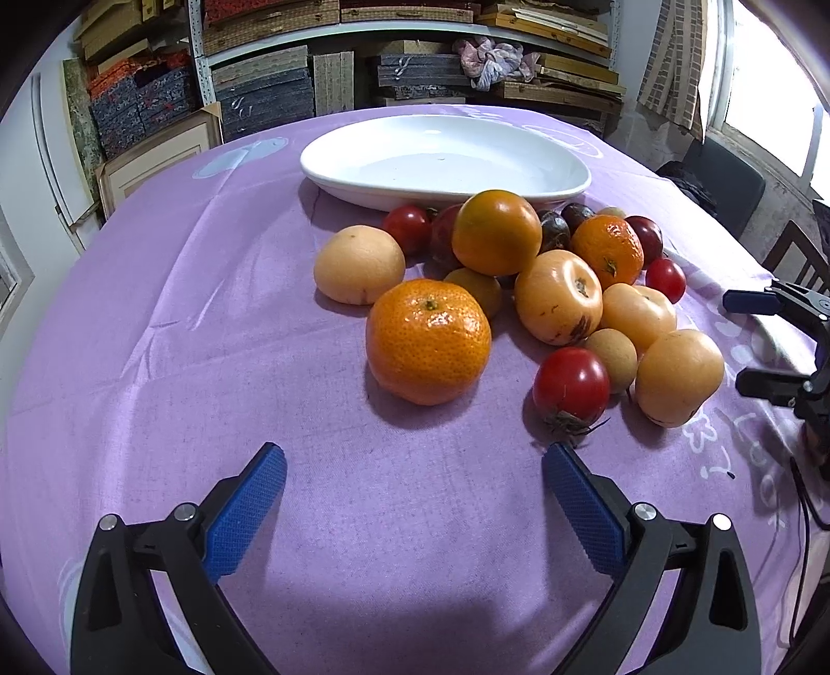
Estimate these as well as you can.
Since the red tomato located at x=664, y=275 won't move, the fruit located at x=428, y=331 must go to the right in the image to meet it.
The answer for where the white dish located at x=428, y=160 is vertically in the image relative to the fruit located at x=428, y=331 is up.
Left/right direction to push the white dish located at x=428, y=160 to the red tomato located at x=664, y=275: right.
Camera depth of the red tomato located at x=664, y=275 relative to the white dish located at x=428, y=160: closer.
The way the white dish located at x=428, y=160 must go, vertically in the frame, to land at the red tomato located at x=664, y=275 is down.
Judged by distance to the camera, the red tomato located at x=664, y=275 versus the fruit located at x=428, y=331 is farther.
